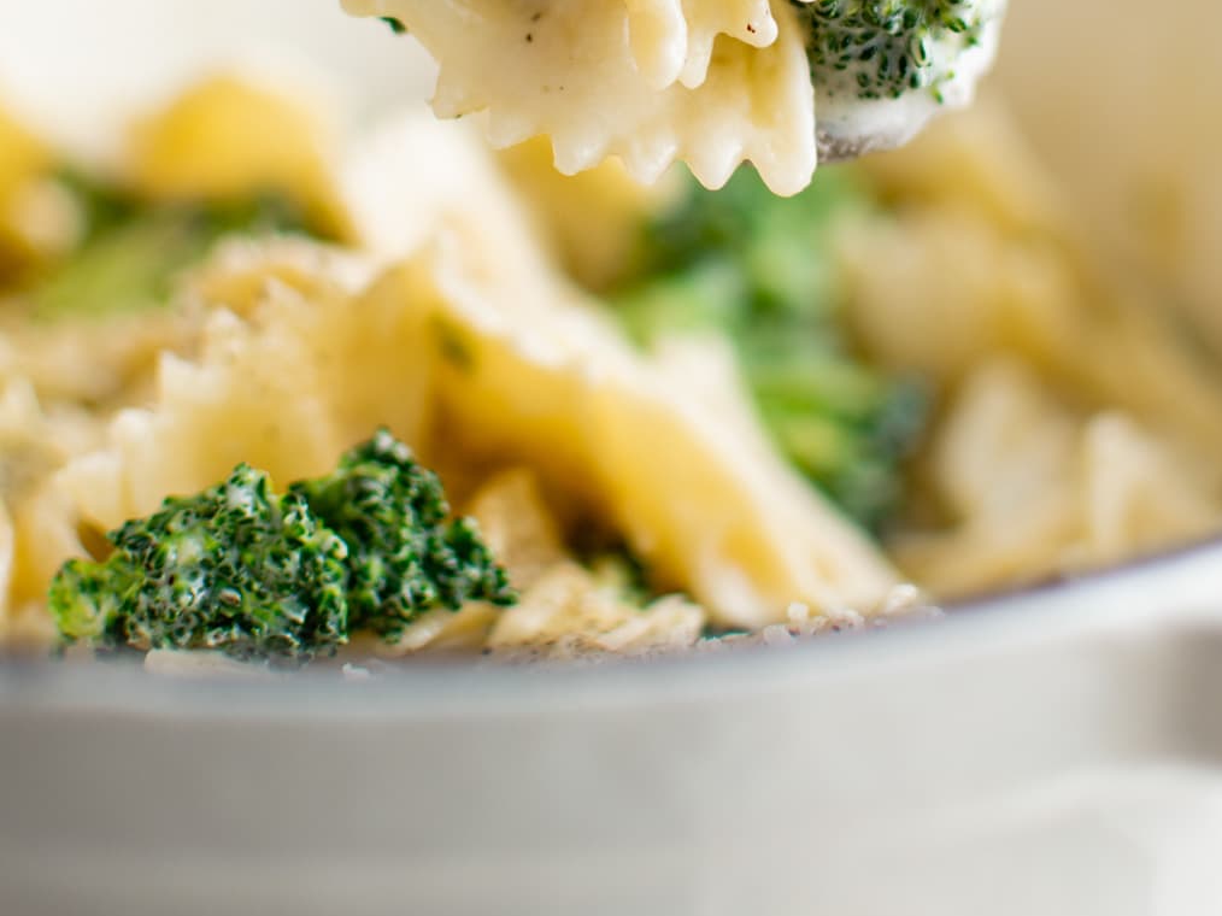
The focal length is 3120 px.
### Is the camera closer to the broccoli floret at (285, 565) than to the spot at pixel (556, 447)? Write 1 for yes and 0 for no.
1

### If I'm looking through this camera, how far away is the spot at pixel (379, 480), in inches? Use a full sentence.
Relative to the camera, the spot at pixel (379, 480) sits at a depth of 11.8 inches.

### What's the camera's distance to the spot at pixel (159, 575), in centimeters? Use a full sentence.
The camera sees the spot at pixel (159, 575) at a depth of 28.1 centimeters.

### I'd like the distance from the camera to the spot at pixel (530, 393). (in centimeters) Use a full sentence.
The spot at pixel (530, 393) is at a depth of 33.4 centimeters.

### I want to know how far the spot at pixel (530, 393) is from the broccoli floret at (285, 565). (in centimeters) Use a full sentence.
Taking depth into account, the spot at pixel (530, 393) and the broccoli floret at (285, 565) are 5.3 centimeters apart.

